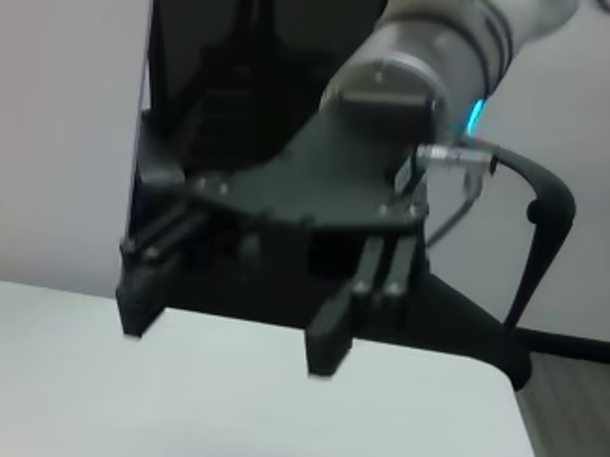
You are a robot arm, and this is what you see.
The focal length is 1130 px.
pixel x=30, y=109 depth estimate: 78.3 cm.
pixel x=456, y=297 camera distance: 175.2 cm.
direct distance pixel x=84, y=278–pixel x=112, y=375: 17.8 cm.
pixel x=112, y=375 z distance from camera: 65.9 cm.
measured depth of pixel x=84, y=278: 82.3 cm.
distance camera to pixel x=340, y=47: 184.1 cm.
